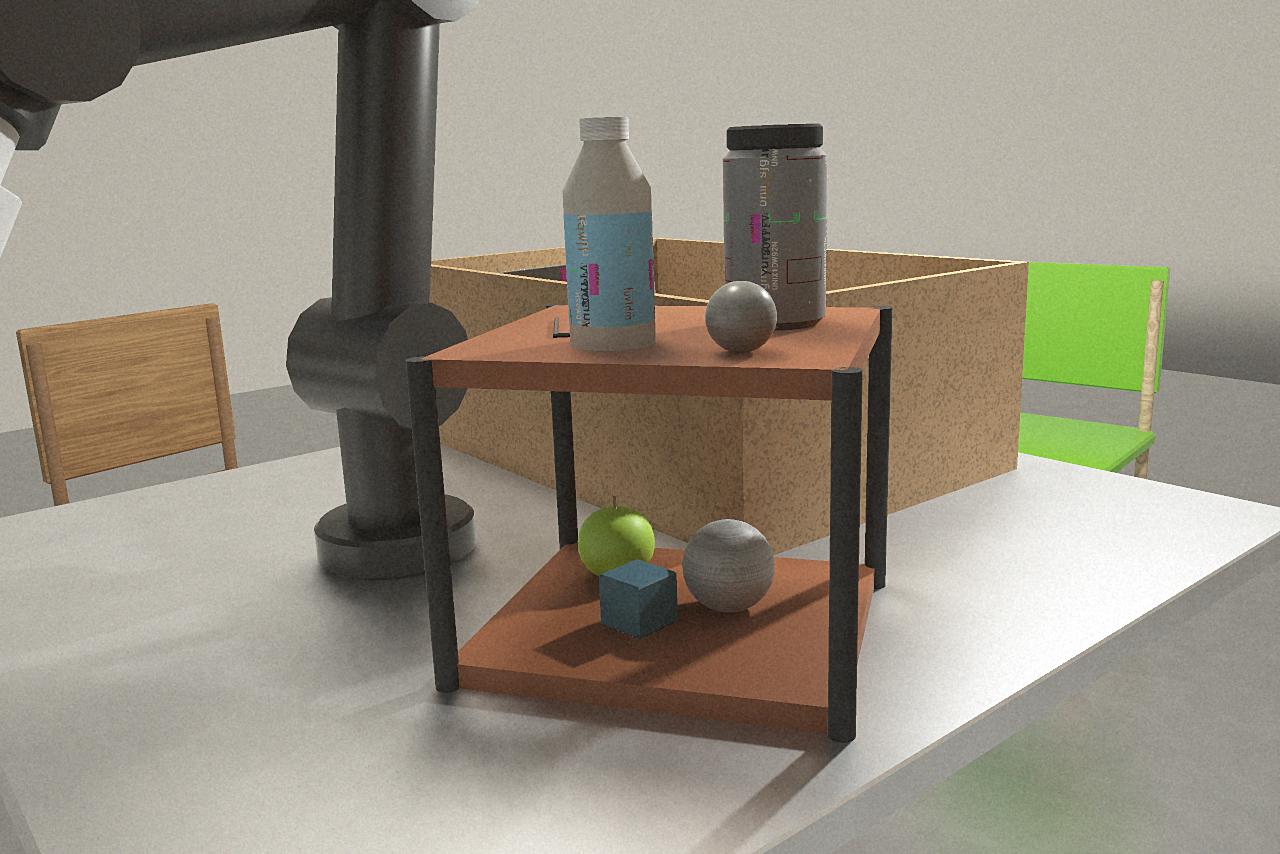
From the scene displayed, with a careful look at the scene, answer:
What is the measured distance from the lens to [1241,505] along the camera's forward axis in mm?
1001

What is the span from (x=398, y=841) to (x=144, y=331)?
6.669 feet

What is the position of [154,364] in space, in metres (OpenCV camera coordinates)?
(-1.063, -0.137, 2.327)

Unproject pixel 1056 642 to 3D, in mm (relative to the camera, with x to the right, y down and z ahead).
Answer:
(291, 151, 743)

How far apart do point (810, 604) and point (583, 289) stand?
0.294 m

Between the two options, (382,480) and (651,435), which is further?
(651,435)

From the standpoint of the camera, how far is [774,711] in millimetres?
645

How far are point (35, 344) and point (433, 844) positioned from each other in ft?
6.430

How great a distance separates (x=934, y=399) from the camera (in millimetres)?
1023

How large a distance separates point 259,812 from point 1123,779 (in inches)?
71.59

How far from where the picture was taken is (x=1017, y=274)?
1.072 metres

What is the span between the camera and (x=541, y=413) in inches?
43.88

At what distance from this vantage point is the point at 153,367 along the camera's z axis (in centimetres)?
232.6

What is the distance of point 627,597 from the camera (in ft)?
2.394

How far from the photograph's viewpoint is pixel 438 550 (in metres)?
0.679

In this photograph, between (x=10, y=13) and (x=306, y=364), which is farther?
(x=306, y=364)

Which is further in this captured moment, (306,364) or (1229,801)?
(1229,801)

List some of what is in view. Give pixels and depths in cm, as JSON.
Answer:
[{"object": "cube", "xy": [638, 598], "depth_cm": 72.2}, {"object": "ball", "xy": [728, 565], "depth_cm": 73.4}]
